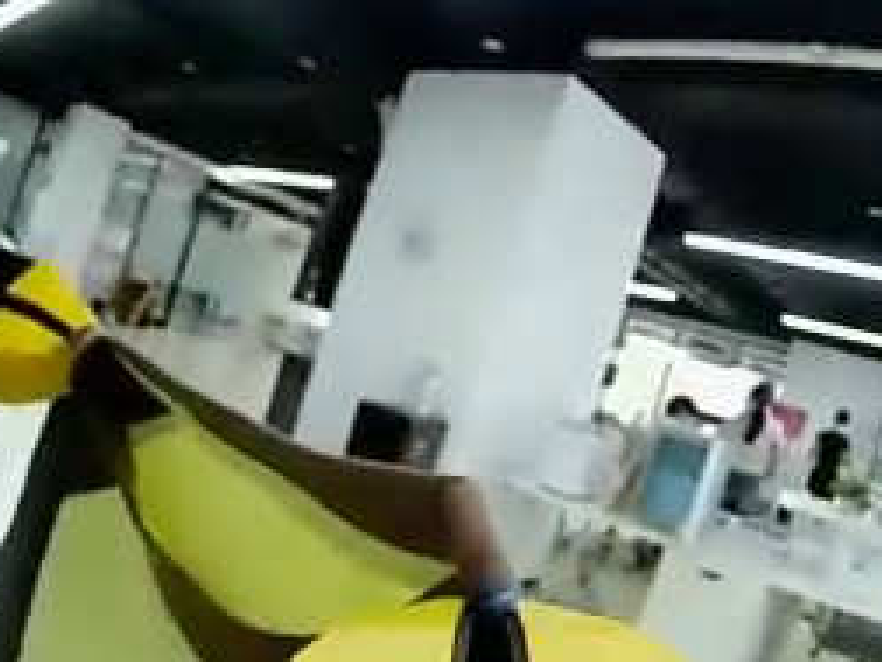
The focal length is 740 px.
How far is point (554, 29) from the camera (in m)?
3.380
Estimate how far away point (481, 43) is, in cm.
365.3
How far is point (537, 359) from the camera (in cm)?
344.0
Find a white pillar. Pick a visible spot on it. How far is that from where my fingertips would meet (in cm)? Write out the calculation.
Where the fingertips would meet: pixel (555, 584), depth ≈ 12.8 cm
White pillar: pixel (502, 225), depth ≈ 331.7 cm
Forward = object depth − fingertip depth = 331.7 − 12.8 = 318.9 cm
Right of the fingertips ≈ 2.6 cm
Down from the fingertips ≈ -30.5 cm
Total distance = √(forward² + right² + down²) = √(318.9² + 2.6² + (-30.5)²) = 320.4 cm
